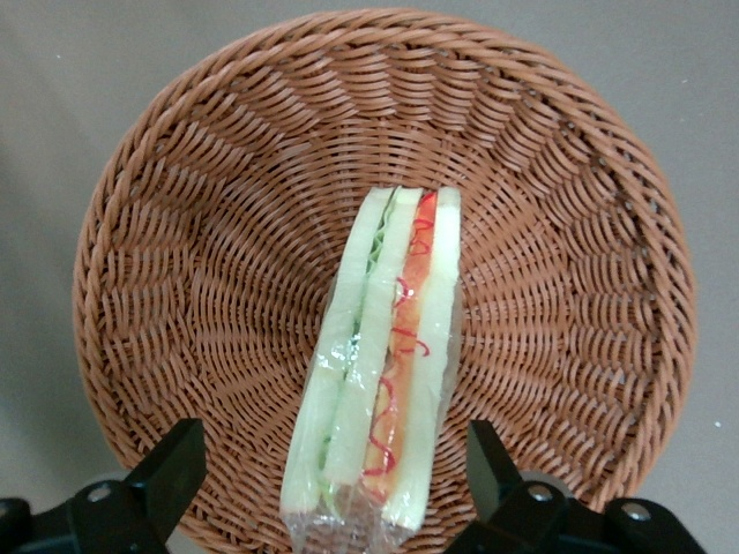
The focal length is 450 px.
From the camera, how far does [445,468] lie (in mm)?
264

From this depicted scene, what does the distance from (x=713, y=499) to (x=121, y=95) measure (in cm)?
42.3

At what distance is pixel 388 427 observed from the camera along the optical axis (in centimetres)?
15.3

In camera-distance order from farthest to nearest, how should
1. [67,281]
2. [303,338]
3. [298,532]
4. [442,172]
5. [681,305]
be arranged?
[67,281], [303,338], [442,172], [681,305], [298,532]

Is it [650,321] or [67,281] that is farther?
[67,281]

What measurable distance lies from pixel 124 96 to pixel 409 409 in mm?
236

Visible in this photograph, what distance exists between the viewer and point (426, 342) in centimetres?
17.1

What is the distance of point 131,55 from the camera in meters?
0.249

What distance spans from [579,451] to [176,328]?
0.229 meters

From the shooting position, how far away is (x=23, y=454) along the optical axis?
0.993 ft

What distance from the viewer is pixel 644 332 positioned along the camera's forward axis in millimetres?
207

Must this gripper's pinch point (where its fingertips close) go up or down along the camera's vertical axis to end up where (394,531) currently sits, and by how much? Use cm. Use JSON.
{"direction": "down", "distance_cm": 2.8}

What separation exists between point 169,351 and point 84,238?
0.076 m

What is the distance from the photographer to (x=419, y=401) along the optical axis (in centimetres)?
16.0

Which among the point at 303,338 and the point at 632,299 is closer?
the point at 632,299

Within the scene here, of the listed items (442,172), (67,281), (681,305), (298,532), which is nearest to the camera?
(298,532)

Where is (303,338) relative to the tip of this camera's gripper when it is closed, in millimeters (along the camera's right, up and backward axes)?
(-27, 21, -91)

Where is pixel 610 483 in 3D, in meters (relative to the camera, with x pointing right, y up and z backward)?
(0.113, -0.095, -0.212)

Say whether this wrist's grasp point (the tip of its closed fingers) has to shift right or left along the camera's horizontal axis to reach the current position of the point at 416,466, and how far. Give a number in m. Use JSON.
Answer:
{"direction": "right", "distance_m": 0.027}

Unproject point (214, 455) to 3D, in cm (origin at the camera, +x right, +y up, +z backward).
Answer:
(-9.2, -10.0, -25.8)

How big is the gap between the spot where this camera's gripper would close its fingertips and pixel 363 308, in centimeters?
4.5

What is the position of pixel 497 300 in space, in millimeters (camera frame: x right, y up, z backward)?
(67, -9, -240)

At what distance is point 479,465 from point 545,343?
5.28 inches

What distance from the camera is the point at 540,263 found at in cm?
23.7

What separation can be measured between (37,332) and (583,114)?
0.334 meters

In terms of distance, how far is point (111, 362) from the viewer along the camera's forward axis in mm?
229

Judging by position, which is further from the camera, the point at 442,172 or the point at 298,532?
the point at 442,172
